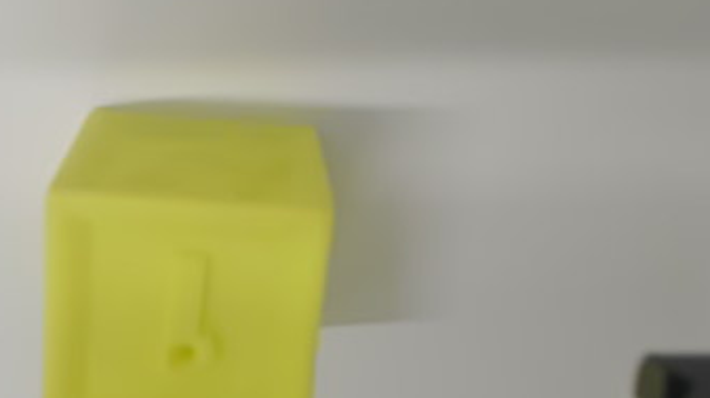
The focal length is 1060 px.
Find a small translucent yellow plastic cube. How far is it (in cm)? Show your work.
Location: (190, 226)
Opposite edges: (47, 272), (320, 296)
Apparent size = √((320 - 47)² + (296 - 272)²) = 274 px
Actual size ≈ 5.2 cm
Distance = focal length · actual size / apparent size = 1060 · 5.2 / 274 = 20.1 cm
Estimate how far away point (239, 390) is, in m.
0.21
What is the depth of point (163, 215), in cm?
20.0
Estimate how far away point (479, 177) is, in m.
0.25
